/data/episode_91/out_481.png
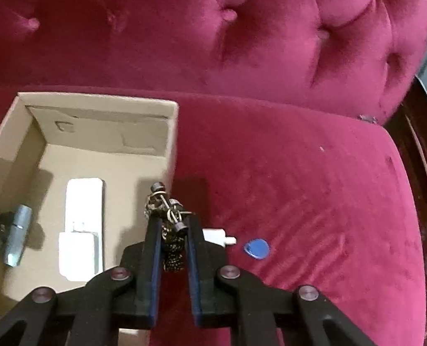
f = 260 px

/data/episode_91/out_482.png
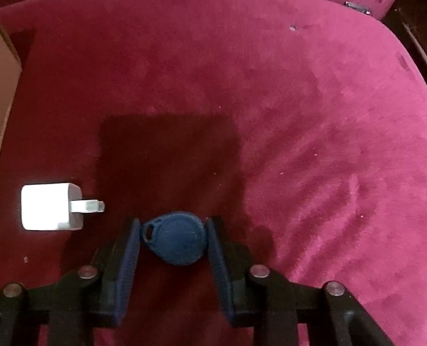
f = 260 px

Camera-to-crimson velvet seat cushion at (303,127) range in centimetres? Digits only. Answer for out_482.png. 18.3
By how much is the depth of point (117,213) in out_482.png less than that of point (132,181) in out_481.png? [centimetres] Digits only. 19.8
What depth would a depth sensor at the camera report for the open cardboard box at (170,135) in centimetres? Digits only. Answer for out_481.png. 25.0
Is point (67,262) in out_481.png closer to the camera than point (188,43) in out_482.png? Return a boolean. false
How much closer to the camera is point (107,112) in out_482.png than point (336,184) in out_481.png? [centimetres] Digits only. 23.1
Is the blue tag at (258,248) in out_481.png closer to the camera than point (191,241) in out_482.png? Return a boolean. false
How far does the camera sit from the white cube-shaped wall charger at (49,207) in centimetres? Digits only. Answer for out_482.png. 11.5
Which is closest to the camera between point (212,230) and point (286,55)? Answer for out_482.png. point (212,230)
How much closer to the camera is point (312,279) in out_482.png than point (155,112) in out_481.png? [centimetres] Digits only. 12.3
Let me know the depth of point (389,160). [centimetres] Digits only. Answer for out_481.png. 44.7
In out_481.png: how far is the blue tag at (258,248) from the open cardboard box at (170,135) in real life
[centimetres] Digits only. 18.7
